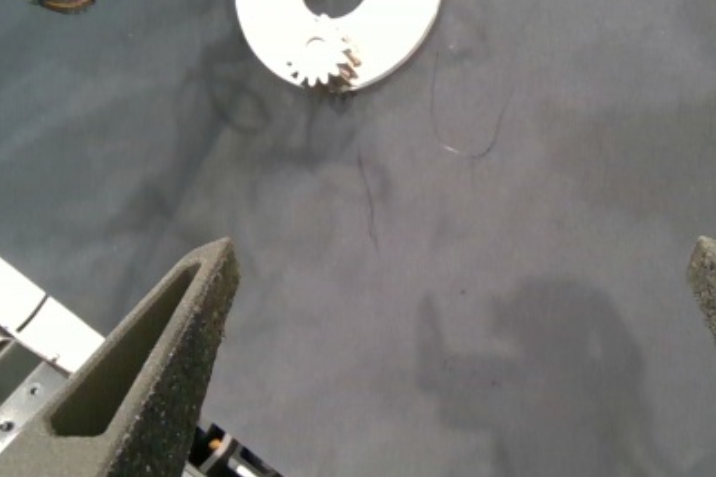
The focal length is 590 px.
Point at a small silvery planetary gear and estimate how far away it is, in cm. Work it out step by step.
Location: (325, 62)
Edges: (303, 44), (356, 77)
Size in pixels = √((356 − 303)² + (77 − 44)²) = 62 px
True size ≈ 3.7 cm
Depth = focal length × true size ÷ size in pixels = 590 × 3.7 ÷ 62 = 35.2 cm
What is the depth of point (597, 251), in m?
0.342
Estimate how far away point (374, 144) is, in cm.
37.2
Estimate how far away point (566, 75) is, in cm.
34.5
